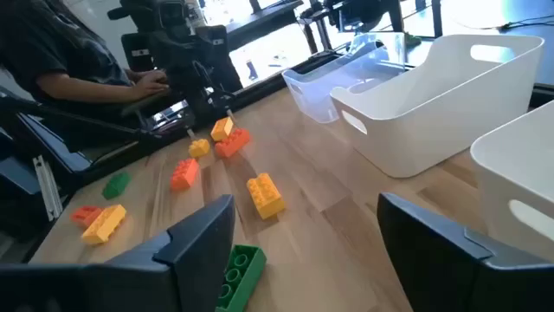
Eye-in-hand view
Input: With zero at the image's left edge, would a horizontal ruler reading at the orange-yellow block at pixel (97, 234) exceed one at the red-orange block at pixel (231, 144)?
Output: No.
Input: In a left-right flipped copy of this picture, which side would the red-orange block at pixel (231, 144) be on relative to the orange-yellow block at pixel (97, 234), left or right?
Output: Left.
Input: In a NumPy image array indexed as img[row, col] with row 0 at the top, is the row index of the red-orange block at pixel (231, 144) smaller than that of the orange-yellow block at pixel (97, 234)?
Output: Yes.
